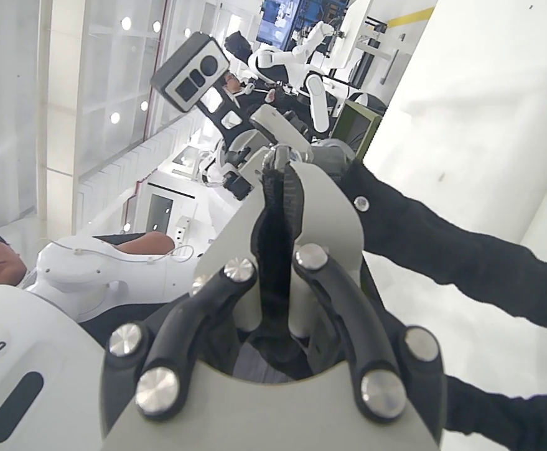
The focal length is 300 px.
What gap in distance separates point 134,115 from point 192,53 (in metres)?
5.415

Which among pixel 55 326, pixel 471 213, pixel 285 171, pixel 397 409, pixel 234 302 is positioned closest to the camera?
pixel 397 409

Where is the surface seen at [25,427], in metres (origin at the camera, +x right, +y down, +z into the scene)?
(-0.243, 0.200, 0.293)

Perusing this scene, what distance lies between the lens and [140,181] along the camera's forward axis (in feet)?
16.983

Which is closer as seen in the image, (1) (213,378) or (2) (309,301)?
(1) (213,378)

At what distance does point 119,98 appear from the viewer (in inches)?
171.92

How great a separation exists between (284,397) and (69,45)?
165.09 inches

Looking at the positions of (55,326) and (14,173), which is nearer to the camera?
(55,326)

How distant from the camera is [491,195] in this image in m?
0.245

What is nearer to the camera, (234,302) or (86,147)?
(234,302)

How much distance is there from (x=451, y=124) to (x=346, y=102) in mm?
632

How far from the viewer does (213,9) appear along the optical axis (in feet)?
16.262

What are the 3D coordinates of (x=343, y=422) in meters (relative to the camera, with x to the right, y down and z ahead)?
(0.013, 0.036, 0.058)

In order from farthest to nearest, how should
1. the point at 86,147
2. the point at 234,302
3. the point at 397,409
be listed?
the point at 86,147 → the point at 234,302 → the point at 397,409

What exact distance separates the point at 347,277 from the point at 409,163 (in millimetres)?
406

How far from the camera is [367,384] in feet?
0.198

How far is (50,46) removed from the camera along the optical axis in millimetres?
2962

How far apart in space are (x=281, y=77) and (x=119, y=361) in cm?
248.6

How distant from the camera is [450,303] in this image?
12.58 inches

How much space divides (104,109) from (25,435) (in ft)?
15.874

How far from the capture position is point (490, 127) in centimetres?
29.9

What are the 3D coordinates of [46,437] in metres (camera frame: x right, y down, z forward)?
(-0.225, 0.212, 0.300)

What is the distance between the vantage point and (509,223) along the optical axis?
0.249 metres
